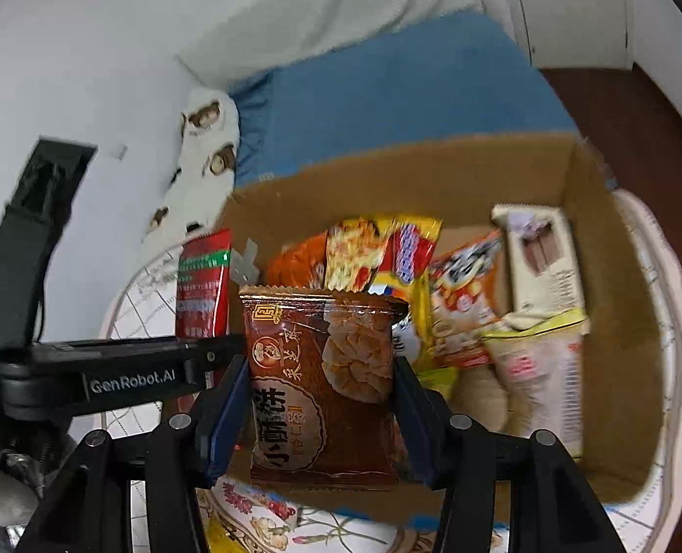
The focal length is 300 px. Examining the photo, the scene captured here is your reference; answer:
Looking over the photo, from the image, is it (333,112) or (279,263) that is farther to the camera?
(333,112)

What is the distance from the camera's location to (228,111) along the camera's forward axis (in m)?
1.21

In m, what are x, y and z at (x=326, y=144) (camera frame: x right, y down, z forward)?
(-0.043, -0.443, 0.947)

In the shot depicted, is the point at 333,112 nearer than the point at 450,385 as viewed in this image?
No

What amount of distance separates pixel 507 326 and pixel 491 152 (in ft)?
0.44

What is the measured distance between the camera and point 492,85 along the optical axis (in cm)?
73.5

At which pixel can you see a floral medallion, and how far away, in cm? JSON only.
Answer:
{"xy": [322, 536], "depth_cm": 21.6}

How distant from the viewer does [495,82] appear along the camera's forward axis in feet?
2.40

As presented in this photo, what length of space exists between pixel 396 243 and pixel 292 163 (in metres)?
0.83

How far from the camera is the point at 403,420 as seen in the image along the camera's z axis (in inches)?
3.58

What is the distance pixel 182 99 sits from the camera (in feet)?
4.10

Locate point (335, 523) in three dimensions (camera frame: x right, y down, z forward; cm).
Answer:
(0.0, 23.4, 21.7)

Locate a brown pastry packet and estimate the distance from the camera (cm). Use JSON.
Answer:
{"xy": [322, 388], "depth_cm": 10.1}

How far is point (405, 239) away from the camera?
10.71 inches

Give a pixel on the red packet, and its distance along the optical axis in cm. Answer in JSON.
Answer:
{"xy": [202, 285], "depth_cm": 17.7}

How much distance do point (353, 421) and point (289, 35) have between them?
5.304 ft

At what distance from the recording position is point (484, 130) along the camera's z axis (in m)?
0.71

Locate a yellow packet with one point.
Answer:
[223, 548]

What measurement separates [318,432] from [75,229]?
1.21 meters

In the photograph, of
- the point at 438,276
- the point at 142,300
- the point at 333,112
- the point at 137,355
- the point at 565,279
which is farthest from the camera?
the point at 333,112

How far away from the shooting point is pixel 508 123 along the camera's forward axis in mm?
681
